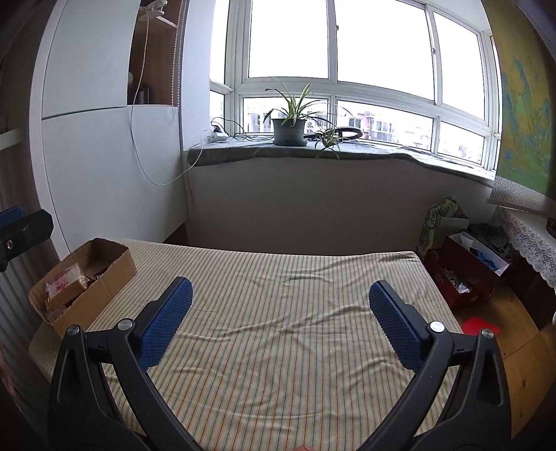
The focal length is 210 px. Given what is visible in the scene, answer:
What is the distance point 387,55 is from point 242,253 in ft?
5.628

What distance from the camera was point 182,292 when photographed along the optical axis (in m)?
0.094

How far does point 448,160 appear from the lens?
3.473 feet

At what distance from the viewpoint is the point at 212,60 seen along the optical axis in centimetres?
105.2

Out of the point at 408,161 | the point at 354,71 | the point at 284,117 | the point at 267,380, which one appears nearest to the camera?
the point at 267,380

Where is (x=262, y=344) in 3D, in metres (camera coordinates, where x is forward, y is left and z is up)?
(0.269, 0.023, -0.179)

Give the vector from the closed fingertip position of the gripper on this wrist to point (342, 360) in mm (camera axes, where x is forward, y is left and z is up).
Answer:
(108, -86, -157)

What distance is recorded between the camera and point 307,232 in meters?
0.888

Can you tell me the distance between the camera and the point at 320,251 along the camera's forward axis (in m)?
0.918

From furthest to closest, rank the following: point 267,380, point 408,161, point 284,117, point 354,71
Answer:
point 354,71
point 284,117
point 408,161
point 267,380

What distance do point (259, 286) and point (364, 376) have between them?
244 mm

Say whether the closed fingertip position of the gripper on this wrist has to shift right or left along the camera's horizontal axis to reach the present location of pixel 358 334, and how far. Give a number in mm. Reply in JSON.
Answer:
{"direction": "right", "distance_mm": 121}

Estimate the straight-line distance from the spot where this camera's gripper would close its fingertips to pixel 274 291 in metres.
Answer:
0.262

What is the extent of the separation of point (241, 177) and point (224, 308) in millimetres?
594

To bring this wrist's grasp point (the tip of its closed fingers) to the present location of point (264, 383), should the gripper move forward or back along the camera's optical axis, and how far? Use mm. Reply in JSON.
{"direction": "forward", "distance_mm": 82}

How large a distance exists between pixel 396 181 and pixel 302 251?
1.639ft

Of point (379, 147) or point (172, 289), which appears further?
point (379, 147)

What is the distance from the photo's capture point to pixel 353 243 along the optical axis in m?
0.890

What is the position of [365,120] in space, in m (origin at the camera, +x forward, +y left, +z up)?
(1.364, -0.632, 0.730)

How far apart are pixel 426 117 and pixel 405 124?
226 millimetres

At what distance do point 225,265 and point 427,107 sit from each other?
5.783 feet

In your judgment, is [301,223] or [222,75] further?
[222,75]

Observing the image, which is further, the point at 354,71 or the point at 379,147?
the point at 354,71

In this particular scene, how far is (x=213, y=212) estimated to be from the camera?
91.2 centimetres

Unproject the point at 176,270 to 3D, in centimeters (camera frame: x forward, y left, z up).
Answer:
(41.1, 21.9, -10.8)

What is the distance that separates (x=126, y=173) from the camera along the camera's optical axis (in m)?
0.523

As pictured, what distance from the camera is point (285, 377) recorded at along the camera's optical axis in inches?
8.61
